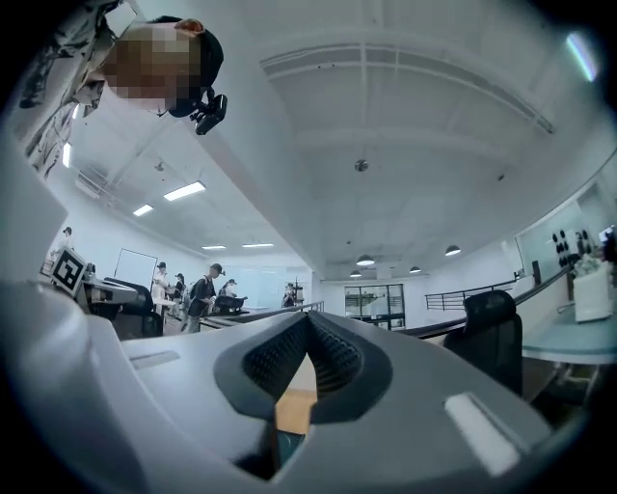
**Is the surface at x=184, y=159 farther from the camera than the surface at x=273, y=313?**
Yes

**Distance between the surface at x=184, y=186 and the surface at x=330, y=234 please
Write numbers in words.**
Four hundred thirty-seven centimetres

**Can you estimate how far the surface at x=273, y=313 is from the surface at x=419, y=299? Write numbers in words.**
Six hundred ninety-four centimetres

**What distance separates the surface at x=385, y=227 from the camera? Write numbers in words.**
Four hundred fifty-two centimetres

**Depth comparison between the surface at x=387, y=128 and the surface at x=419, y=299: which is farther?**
The surface at x=419, y=299

